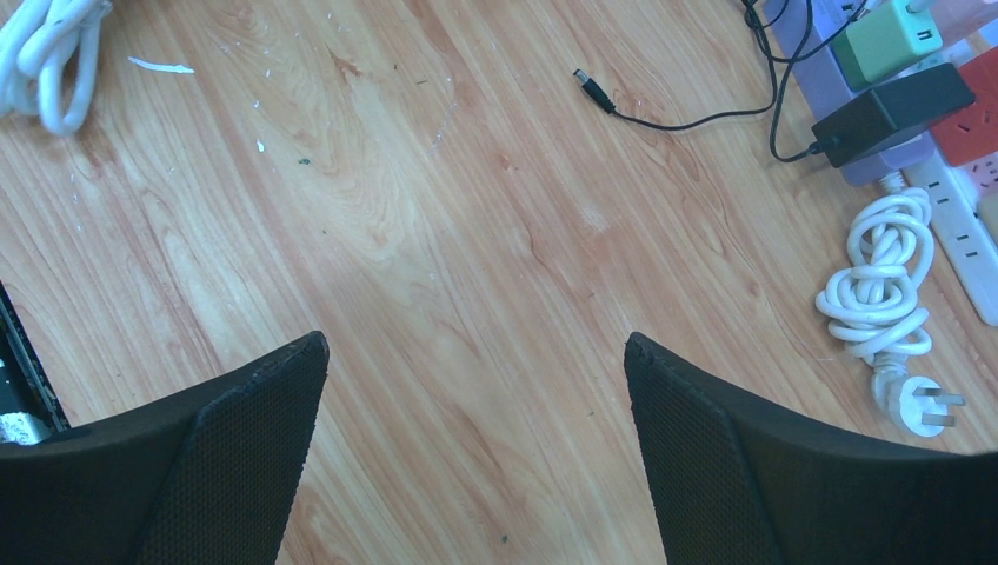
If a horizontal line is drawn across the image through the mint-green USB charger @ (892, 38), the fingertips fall below it.
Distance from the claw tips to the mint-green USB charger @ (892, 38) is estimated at 34.5 cm.
